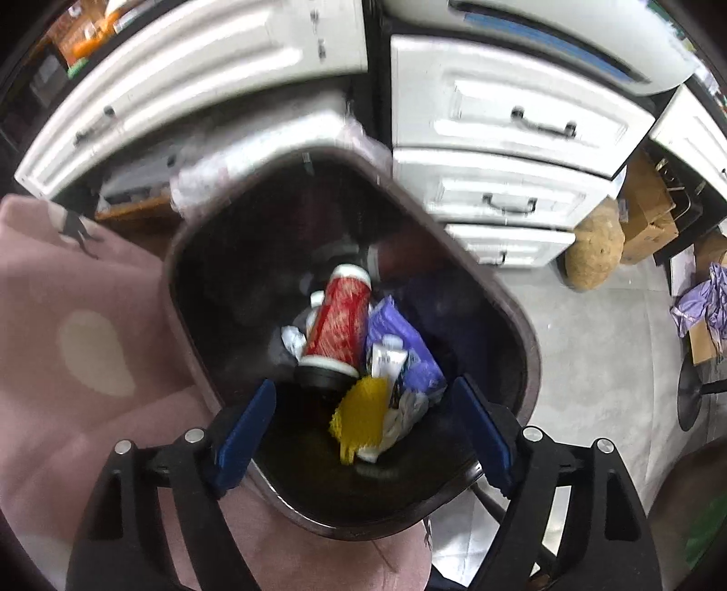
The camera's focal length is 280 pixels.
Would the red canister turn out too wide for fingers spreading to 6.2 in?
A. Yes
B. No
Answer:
B. No
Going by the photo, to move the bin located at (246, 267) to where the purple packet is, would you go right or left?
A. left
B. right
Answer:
B. right
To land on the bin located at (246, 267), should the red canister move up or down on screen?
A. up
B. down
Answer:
A. up
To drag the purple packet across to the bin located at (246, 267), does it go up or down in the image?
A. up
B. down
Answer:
A. up
